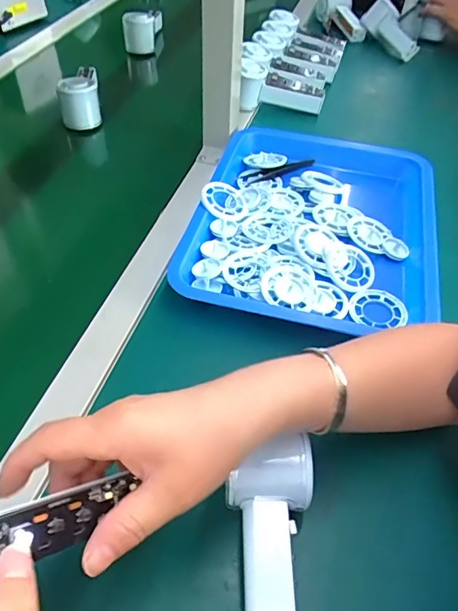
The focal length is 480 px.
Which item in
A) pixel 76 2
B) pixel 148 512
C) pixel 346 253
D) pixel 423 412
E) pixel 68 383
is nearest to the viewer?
pixel 148 512

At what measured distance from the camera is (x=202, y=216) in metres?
0.53

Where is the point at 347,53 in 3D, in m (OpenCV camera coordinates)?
(0.214, -0.452, 0.855)

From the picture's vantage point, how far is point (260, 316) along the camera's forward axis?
44.4cm

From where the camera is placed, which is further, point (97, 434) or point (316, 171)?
point (316, 171)

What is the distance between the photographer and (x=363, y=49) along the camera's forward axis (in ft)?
2.93

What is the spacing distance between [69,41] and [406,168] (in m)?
0.88

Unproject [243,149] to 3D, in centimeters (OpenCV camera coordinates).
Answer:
(2.1, -22.1, 67.4)

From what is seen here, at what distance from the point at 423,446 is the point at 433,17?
92.0cm

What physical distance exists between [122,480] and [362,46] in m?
0.92

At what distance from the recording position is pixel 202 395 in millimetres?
271

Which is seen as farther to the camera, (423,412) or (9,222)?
(9,222)

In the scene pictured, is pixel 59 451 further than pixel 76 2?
No

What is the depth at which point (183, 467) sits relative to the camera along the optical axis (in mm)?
244

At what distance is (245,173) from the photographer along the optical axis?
2.023 feet

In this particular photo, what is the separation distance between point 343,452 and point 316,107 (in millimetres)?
558

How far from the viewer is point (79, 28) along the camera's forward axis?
110.8 cm

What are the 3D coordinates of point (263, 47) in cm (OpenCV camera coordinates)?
(5.6, -41.4, 76.3)

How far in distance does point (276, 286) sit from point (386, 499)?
214mm

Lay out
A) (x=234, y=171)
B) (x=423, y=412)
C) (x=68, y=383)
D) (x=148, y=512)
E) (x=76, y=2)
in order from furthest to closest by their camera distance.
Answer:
1. (x=76, y=2)
2. (x=234, y=171)
3. (x=68, y=383)
4. (x=423, y=412)
5. (x=148, y=512)

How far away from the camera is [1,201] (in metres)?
0.91

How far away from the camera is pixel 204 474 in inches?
9.66

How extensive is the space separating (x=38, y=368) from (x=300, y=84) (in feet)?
2.78
